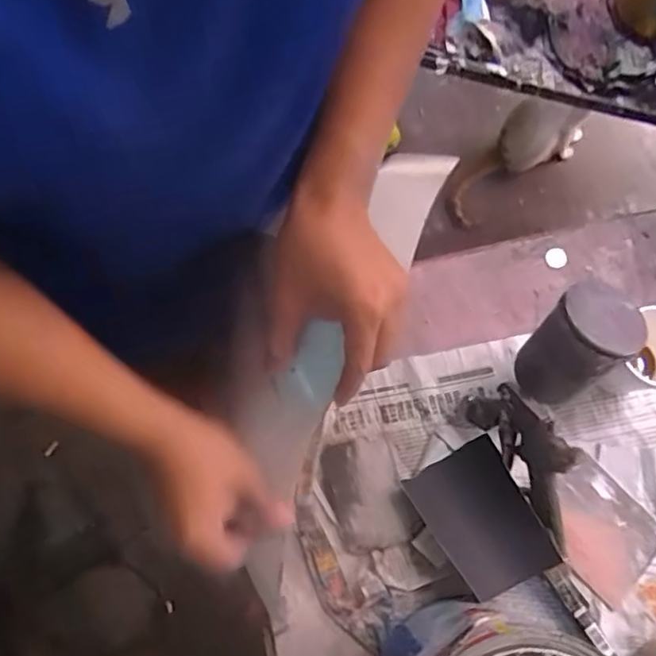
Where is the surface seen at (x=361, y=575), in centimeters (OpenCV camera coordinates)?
(3.3, 24.3, 55.6)

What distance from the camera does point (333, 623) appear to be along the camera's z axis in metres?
0.560

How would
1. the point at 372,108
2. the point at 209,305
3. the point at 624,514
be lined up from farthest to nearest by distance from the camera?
the point at 624,514 > the point at 209,305 > the point at 372,108

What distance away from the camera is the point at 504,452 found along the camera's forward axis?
0.580m

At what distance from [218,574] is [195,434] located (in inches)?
37.53

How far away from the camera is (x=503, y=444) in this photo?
0.581 m

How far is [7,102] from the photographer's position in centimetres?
25.2

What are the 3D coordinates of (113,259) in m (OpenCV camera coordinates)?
(-0.148, -0.045, 0.422)

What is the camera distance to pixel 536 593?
1.837 ft

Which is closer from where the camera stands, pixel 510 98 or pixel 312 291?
pixel 312 291

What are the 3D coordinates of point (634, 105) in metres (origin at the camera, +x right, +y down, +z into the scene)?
(0.410, -0.291, 0.820)

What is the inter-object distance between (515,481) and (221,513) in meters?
0.297

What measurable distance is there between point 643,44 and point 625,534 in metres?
0.653

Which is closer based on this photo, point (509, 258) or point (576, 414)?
point (576, 414)

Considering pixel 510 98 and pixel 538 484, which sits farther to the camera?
pixel 510 98

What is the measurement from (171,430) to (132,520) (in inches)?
39.34

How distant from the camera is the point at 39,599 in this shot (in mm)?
1216

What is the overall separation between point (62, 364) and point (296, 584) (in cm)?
32.0

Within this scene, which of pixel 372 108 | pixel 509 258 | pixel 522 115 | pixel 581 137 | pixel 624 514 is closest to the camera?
pixel 372 108

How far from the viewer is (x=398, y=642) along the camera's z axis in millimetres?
543

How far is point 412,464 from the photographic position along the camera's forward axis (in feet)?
1.991

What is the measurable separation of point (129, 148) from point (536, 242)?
1.677 ft

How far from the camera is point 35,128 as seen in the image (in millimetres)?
271
